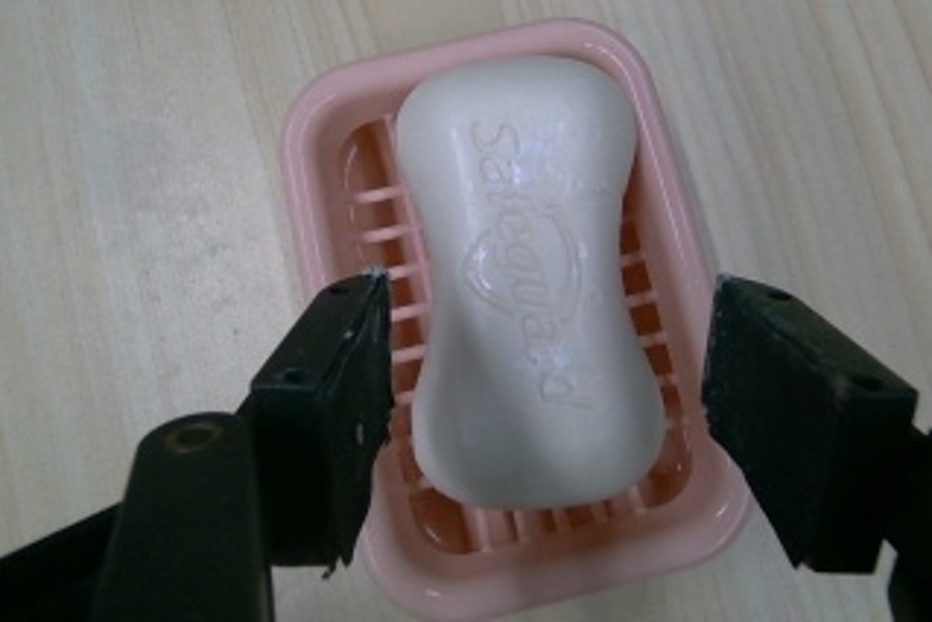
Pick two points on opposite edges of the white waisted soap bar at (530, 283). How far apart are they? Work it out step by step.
Physical size ≈ 8.6 cm
Endpoints: (518, 60), (542, 506)
Apparent size = √((542 − 518)² + (506 − 60)²) = 447 px
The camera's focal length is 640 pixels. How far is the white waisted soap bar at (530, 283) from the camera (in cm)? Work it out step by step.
Distance = focal length × physical size ÷ apparent size = 640 × 8.6 ÷ 447 = 12.3 cm
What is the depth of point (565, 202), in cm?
11.5
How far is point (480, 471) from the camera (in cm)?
11.6
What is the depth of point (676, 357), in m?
0.138
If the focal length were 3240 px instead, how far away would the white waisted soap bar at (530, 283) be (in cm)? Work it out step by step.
Distance = focal length × physical size ÷ apparent size = 3240 × 8.6 ÷ 447 = 62.3 cm
